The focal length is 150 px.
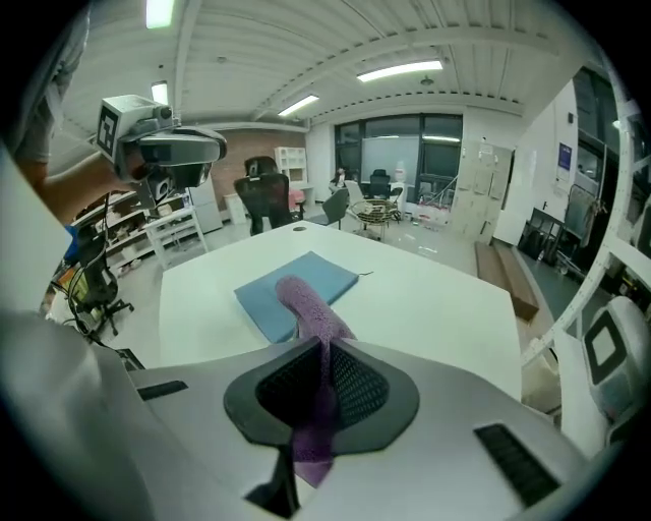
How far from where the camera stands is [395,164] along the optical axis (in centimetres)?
321.3

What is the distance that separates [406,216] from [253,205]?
132.65 inches

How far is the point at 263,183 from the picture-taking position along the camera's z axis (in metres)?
1.13

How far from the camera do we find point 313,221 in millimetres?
1924

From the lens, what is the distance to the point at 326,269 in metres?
0.34

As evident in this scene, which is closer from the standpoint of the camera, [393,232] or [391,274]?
[391,274]

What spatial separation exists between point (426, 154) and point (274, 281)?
417.9cm

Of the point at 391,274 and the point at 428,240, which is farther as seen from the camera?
the point at 428,240

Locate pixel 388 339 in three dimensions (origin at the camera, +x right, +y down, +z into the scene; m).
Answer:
(0.092, 0.111, 0.204)

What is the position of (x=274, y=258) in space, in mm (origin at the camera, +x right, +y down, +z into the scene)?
(-141, -14, 411)

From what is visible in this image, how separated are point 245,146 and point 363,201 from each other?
398.5 cm

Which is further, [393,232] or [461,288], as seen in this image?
[393,232]

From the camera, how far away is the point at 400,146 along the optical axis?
2.92 m

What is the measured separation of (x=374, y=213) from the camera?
1830 millimetres

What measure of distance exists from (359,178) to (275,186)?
12.150 feet

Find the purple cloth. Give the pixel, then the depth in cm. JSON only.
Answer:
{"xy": [314, 310], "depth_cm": 11.8}

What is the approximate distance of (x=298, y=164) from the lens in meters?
4.45

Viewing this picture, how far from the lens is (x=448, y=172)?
2517mm
